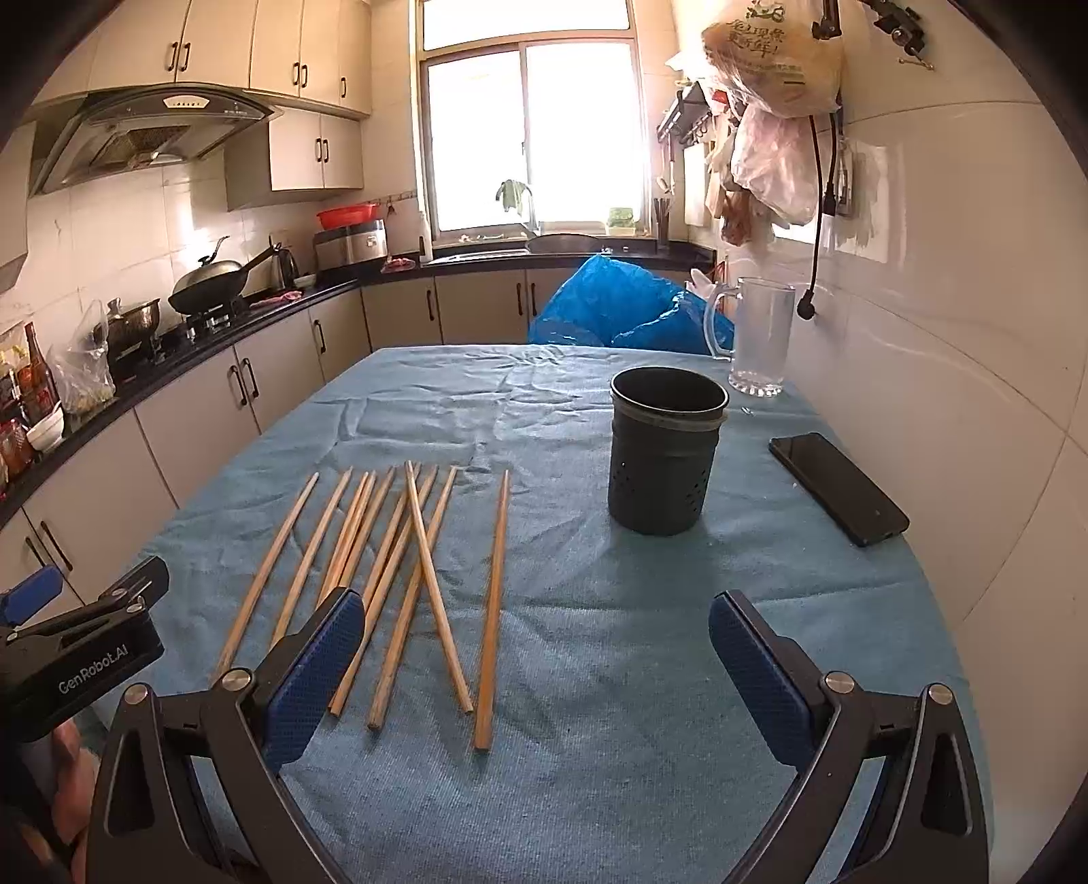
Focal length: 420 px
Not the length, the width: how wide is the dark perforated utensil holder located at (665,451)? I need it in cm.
Something like 7.1 centimeters.
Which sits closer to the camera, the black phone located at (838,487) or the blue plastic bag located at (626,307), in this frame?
The black phone, it seems.
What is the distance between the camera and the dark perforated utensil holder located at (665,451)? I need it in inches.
The depth is 10.0 inches.
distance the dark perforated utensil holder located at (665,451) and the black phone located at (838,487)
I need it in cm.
20.8 centimeters or so.
